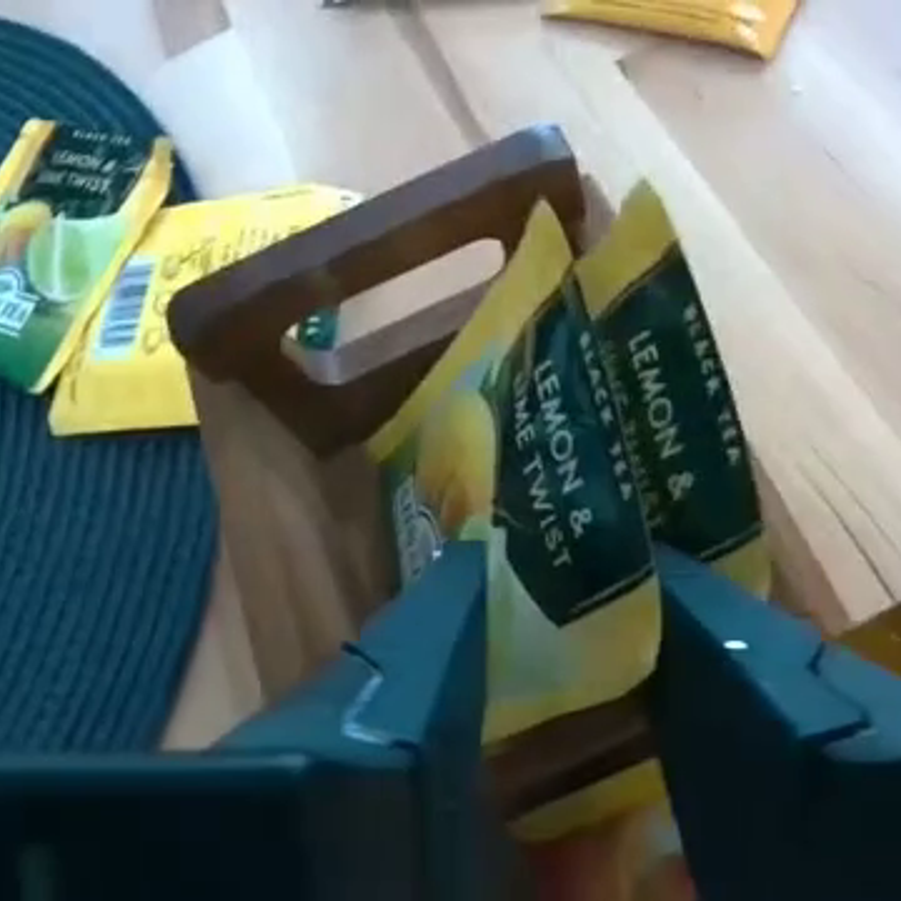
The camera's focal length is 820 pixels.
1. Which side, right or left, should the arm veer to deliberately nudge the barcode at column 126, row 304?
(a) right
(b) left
(b) left
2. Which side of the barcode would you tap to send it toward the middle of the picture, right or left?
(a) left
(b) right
(a) left
